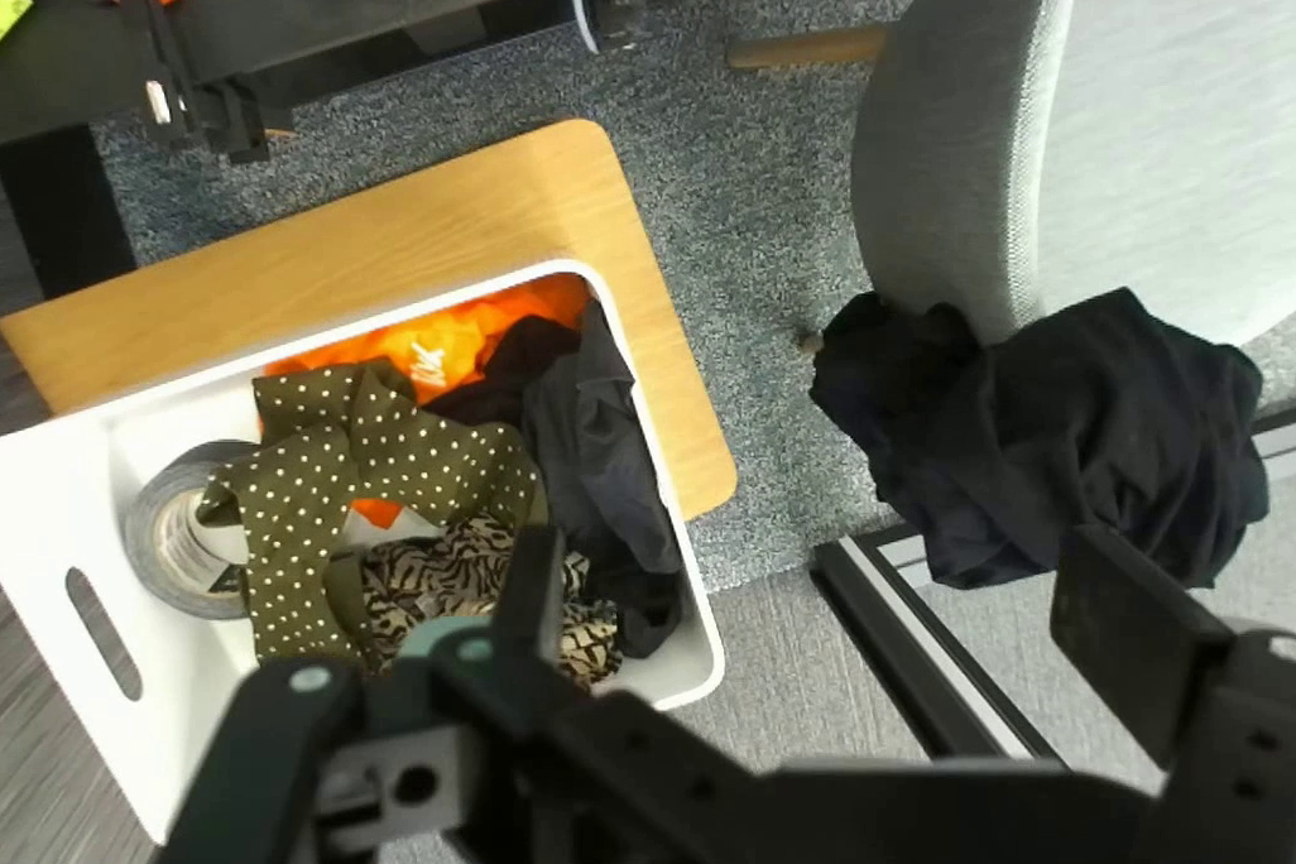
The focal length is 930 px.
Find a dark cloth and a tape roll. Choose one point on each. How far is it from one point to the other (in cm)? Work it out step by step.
Dark cloth: at (580, 422), depth ≈ 54.9 cm
Tape roll: at (187, 558), depth ≈ 63.3 cm
Difference across the image ≈ 28.8 cm
Depth difference = 63.3 - 54.9 = 8.4 cm
Distance = √(difference across the image² + depth difference²) = √(28.8² + 8.4²) = 30.0 cm
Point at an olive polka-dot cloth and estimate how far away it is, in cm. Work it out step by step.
Position in the image: (356, 445)
Opposite edges: (248, 545), (516, 430)
Size in the image = √((516 - 248)² + (545 - 430)²) = 292 px
Real size ≈ 18.2 cm
Depth = focal length × real size / size in the image = 930 × 18.2 / 292 = 58.0 cm
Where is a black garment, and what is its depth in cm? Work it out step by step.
Position in the image: (1064, 428)
Opposite edges: (1038, 321), (1039, 572)
Size in the image = √((1039 - 1038)² + (572 - 321)²) = 251 px
Real size ≈ 14.5 cm
Depth = focal length × real size / size in the image = 930 × 14.5 / 251 = 53.7 cm
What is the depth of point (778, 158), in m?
1.298
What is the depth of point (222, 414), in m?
0.646
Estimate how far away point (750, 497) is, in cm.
144.9
